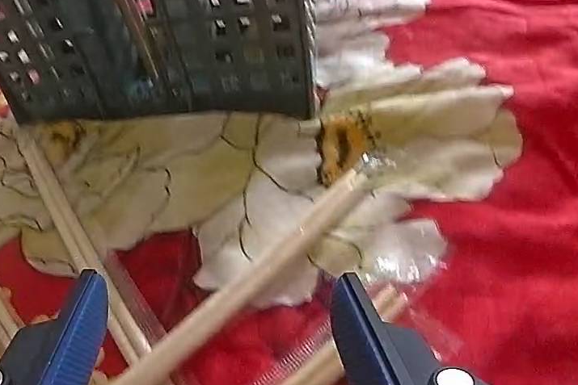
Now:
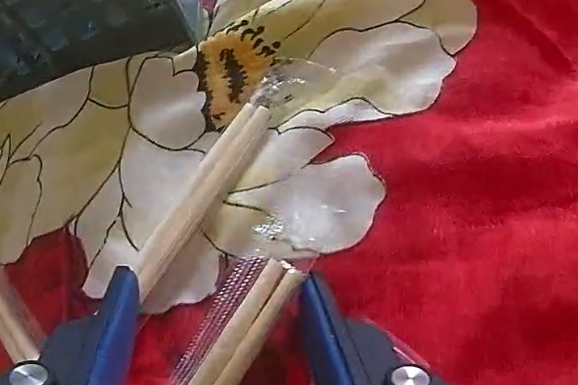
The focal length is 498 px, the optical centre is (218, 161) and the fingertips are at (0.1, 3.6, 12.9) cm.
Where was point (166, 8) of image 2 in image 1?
[302, 85]
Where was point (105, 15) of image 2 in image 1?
[250, 77]
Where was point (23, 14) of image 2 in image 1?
[184, 54]
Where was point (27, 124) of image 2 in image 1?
[158, 142]
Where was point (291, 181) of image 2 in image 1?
[380, 230]
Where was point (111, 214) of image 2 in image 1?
[231, 227]
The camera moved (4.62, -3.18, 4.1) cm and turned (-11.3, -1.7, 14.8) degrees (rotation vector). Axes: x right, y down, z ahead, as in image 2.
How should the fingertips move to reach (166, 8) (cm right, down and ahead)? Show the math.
In image 1: (302, 85)
Lens distortion: small
Without the rotation = (302, 85) rotated by (11.3, 1.7, -14.8) degrees = (286, -42)
Parallax in x = 286 - 166 = 120 px
Pixels from centre = 286 - 218 = 68 px
Depth = (focal length * move right - pixels from centre * move ahead) / parallax = (498 * 4.62 - 68 * 4.1) / 120 = (2300.76 - 278.8) / 120 = 2021.96 / 120 = 16.8 cm
Right of the camera ~ -1.8 cm
Down from the camera ~ -5.4 cm
From the fingertips = (right, down, depth) - fingertips = (-1.8, -5.4, 16.8) - (0.1, 3.6, 12.9) = (-1.9, -9.0, 3.9) cm
Would the fingertips close on that exact spot? no
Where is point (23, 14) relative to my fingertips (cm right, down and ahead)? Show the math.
In image 1: (184, 54)
Lens distortion: too large to triangulate
Estimated depth ~ 16.7 cm
Right of the camera ~ -7.2 cm
Down from the camera ~ -5.4 cm
From the fingertips = (right, down, depth) - fingertips = (-7.2, -5.4, 16.7) - (0.1, 3.6, 12.9) = (-7.3, -9.0, 3.8) cm
Would the fingertips close on that exact spot? no
